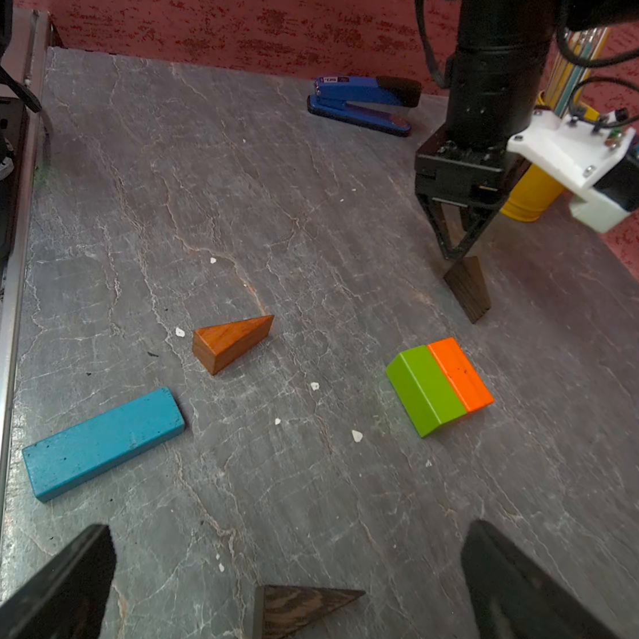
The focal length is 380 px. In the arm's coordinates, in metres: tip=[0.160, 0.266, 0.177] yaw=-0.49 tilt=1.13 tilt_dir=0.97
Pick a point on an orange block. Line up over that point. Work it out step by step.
Orange block: at (458, 370)
Spot straight below the gripper: (217, 605)
Error right in the image ~ 0.176 m
Error up in the image ~ 0.154 m
Image right, in the arm's axes = (cos(yaw), sin(yaw)) = (cos(-0.49), sin(-0.49)) = (0.882, -0.471)
Image up, in the arm's axes = (-sin(yaw), cos(yaw)) = (0.471, 0.882)
Move = error right * image right + error up * image up = 0.176 * (0.882, -0.471) + 0.154 * (0.471, 0.882) = (0.228, 0.053) m
Goal = tip + move = (0.160, 0.266) + (0.228, 0.053) = (0.388, 0.319) m
Length of the move = sqrt(0.228**2 + 0.053**2) = 0.234 m
Lined up already (within 0.02 m)? 0.234 >= 0.02, so no
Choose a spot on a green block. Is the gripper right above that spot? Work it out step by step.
Green block: at (432, 403)
Spot straight below the gripper: (217, 605)
Error right in the image ~ 0.146 m
Error up in the image ~ 0.122 m
Image right, in the arm's axes = (cos(yaw), sin(yaw)) = (cos(-0.49), sin(-0.49)) = (0.882, -0.471)
Image up, in the arm's axes = (-sin(yaw), cos(yaw)) = (0.471, 0.882)
Move = error right * image right + error up * image up = 0.146 * (0.882, -0.471) + 0.122 * (0.471, 0.882) = (0.186, 0.039) m
Goal = tip + move = (0.160, 0.266) + (0.186, 0.039) = (0.346, 0.305) m
Length of the move = sqrt(0.186**2 + 0.039**2) = 0.190 m
Lined up (within 0.02 m)? 0.190 >= 0.02, so no
